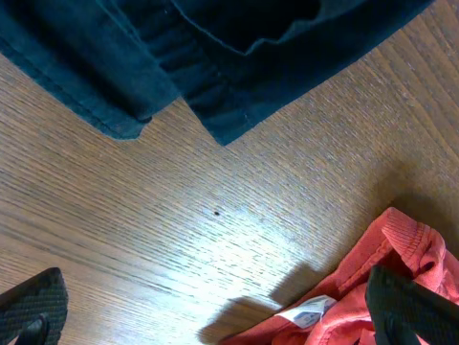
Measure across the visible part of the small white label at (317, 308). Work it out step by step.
Actual size ≈ 3.3 cm
Edges: (291, 321), (335, 300)
Apparent size = √((335 - 291)² + (321 - 300)²) = 49 px
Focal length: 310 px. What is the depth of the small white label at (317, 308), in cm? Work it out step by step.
Distance = focal length · actual size / apparent size = 310 · 3.3 / 49 = 20.9 cm
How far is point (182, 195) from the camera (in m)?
0.15
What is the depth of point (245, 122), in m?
0.09
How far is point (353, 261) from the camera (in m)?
0.19
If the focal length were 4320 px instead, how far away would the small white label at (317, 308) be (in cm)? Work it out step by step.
Distance = focal length · actual size / apparent size = 4320 · 3.3 / 49 = 290.9 cm
